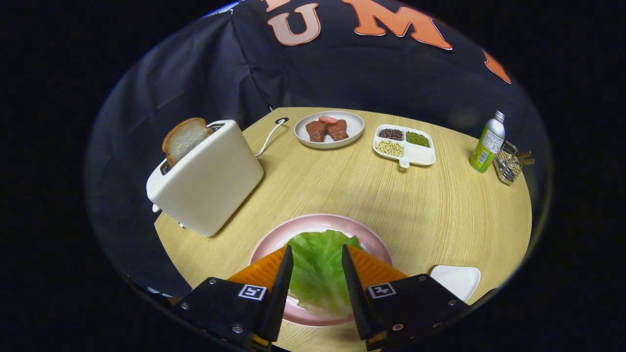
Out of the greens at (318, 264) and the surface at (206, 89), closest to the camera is the greens at (318, 264).
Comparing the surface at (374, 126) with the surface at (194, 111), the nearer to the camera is the surface at (374, 126).
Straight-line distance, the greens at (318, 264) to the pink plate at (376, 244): 82 millimetres.
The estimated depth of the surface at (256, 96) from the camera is 829 millimetres.
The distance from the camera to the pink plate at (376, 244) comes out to 188 millimetres.
